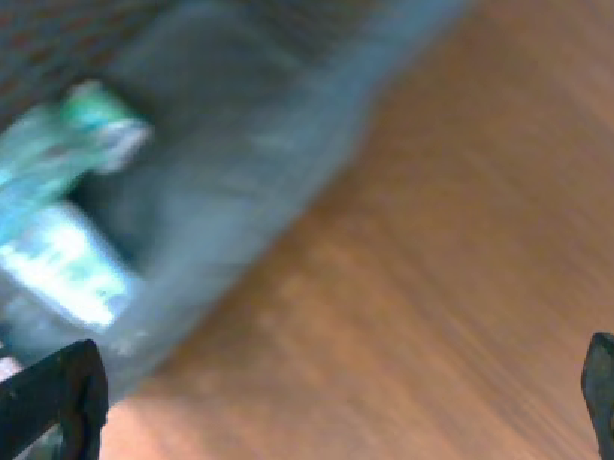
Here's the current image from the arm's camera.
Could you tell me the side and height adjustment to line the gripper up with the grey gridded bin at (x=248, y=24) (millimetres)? 80 mm to the left, 22 mm up
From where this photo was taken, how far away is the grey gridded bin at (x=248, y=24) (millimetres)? 388 mm
